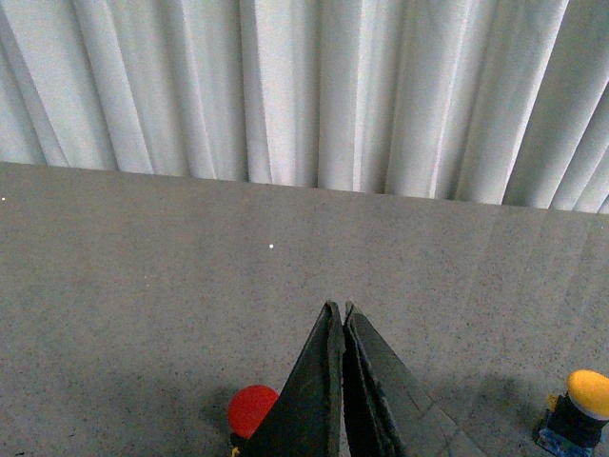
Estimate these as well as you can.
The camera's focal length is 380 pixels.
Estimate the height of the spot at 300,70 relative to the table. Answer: 215 mm
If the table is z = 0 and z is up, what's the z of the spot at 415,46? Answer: 257 mm
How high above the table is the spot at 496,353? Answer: 0 mm
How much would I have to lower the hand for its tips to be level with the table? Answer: 236 mm
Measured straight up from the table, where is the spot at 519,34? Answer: 278 mm
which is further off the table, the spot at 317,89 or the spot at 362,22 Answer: the spot at 362,22
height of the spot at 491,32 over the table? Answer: 279 mm
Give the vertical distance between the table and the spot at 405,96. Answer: 181 mm
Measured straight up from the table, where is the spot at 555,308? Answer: 0 mm
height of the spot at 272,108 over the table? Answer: 157 mm
